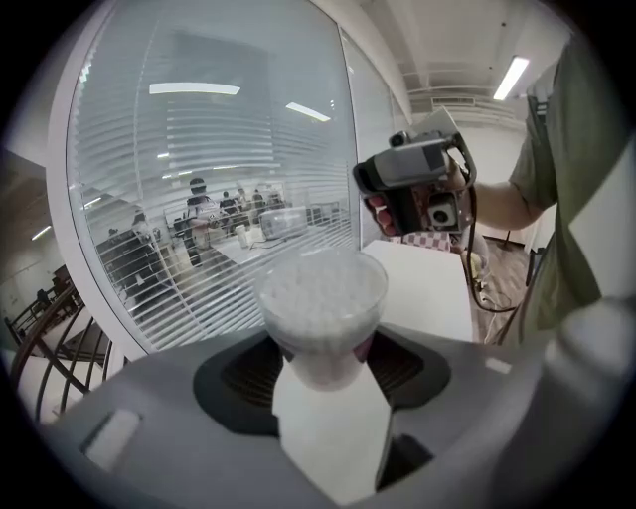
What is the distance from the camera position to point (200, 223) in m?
0.304

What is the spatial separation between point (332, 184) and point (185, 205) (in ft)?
1.905

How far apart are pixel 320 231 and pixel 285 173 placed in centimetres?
28.8

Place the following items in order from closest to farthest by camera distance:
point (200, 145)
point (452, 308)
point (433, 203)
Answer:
point (433, 203) < point (200, 145) < point (452, 308)

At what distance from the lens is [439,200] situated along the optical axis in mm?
127

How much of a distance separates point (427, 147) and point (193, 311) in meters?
0.531

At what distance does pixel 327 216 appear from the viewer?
26.83 inches

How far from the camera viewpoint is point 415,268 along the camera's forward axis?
69.1cm

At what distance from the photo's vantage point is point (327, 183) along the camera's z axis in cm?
63.6

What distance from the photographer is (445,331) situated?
35.7cm

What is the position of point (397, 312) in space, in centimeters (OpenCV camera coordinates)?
(26.9, 20.4, 46.4)

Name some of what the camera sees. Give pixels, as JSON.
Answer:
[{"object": "container", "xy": [321, 294]}]

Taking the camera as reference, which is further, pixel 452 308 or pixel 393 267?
pixel 393 267

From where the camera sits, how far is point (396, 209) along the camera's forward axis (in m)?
0.147

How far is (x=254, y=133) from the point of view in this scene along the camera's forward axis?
1.129ft

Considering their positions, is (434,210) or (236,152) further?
(236,152)

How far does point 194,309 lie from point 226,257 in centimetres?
16.8

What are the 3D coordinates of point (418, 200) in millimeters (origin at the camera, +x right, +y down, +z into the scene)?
(110, -59, 142)
